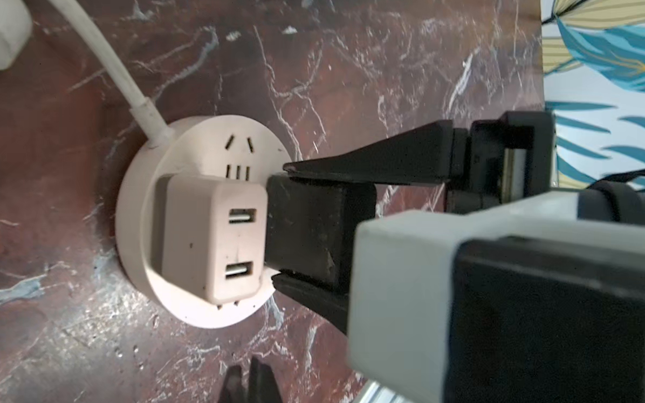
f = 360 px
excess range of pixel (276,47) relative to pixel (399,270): 6.2 inches
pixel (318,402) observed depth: 12.1 inches
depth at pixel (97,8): 5.6 inches
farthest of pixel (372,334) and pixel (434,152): Pixel (434,152)
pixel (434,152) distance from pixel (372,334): 3.2 inches
